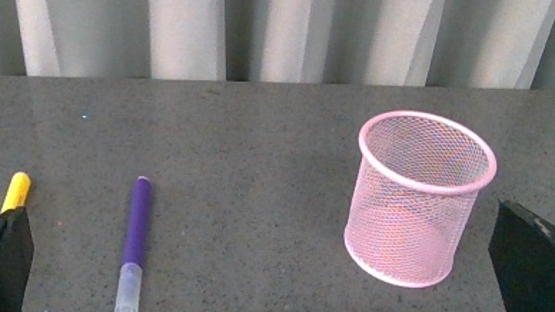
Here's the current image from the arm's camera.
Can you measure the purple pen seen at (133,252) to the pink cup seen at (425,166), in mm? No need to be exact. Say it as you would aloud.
Two hundred twenty-seven millimetres
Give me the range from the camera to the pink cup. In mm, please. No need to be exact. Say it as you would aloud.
Four hundred twenty-seven millimetres
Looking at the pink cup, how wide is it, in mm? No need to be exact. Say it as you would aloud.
Seventy-four millimetres
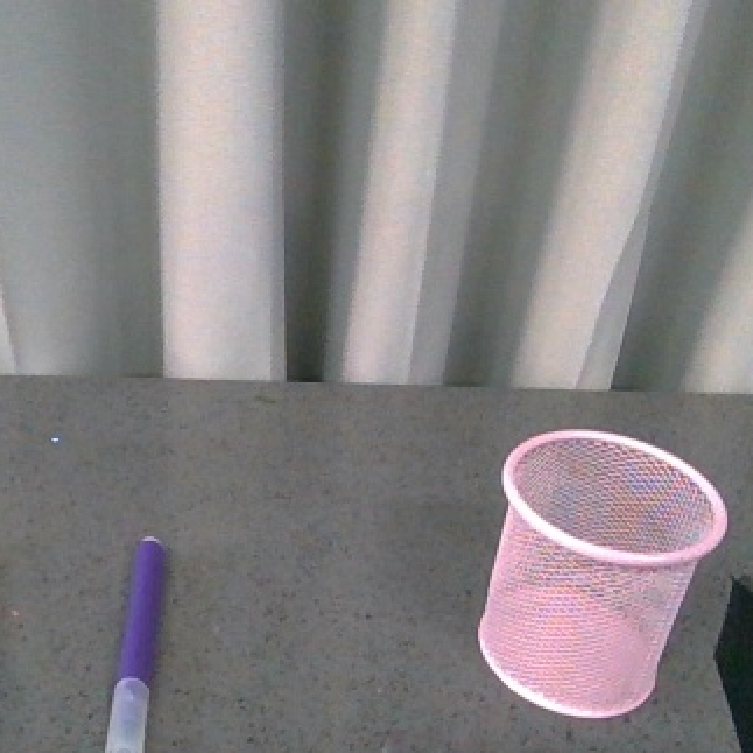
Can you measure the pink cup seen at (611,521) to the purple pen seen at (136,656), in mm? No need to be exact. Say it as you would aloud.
Two hundred twenty-seven millimetres
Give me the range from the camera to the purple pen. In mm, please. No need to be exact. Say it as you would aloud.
Four hundred twenty-three millimetres
